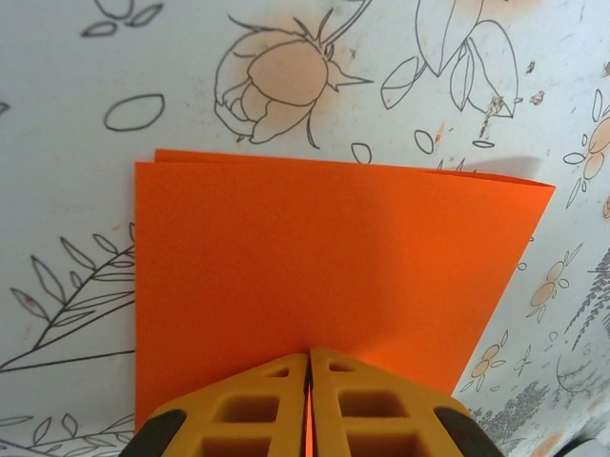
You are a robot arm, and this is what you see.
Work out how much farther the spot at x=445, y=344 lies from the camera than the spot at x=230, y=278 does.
Around 4.6 cm

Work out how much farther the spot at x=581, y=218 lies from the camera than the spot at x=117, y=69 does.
Around 7.9 cm

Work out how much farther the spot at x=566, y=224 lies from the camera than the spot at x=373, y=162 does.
Around 5.0 cm

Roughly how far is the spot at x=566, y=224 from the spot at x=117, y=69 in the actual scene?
Around 13.7 cm

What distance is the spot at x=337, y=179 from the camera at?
Around 7.0 cm

